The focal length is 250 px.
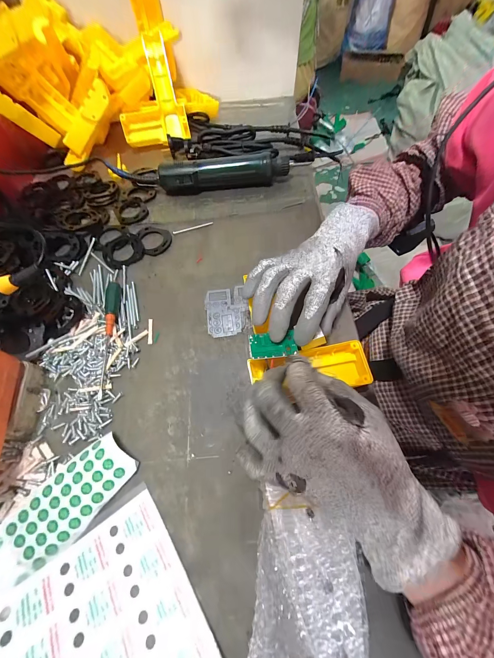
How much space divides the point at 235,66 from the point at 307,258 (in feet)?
1.911

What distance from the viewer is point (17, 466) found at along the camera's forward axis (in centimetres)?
24.2

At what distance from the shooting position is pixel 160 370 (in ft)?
0.935

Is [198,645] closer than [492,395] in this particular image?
Yes

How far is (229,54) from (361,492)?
29.61 inches

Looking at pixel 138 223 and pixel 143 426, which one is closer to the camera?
pixel 143 426

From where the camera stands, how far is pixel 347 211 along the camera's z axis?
29.0 cm

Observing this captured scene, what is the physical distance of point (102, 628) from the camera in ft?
0.609

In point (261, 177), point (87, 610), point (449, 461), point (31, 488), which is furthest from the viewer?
point (261, 177)

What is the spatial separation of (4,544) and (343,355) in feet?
1.173

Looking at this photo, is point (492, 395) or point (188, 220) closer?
point (492, 395)

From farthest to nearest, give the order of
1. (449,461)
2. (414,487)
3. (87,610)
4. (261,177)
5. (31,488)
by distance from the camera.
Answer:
(261,177)
(449,461)
(31,488)
(87,610)
(414,487)

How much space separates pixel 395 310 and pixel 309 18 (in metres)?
1.053

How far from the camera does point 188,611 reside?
19.2 centimetres

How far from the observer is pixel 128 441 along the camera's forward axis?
0.252 metres

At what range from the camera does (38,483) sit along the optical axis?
235 mm

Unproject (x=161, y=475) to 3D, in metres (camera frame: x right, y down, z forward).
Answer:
(-0.083, 0.141, 0.238)

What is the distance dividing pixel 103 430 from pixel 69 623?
0.137 meters

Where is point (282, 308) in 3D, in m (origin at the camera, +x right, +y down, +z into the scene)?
(0.033, -0.019, 0.229)

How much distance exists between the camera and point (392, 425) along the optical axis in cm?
37.4

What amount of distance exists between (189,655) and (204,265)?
0.371 metres

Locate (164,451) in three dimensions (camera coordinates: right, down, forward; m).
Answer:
(-0.083, 0.123, 0.248)

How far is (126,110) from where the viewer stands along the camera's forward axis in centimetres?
46.9
